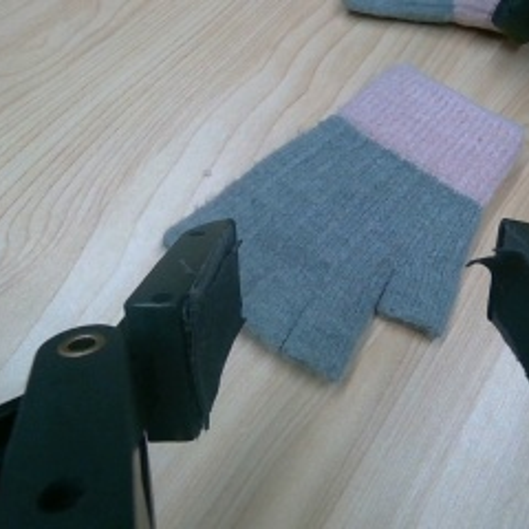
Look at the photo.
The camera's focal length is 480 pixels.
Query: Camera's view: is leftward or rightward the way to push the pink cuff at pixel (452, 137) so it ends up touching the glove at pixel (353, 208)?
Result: leftward
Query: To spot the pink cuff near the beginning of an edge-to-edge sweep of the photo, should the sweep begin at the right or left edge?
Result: right
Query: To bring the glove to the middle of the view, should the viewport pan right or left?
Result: right
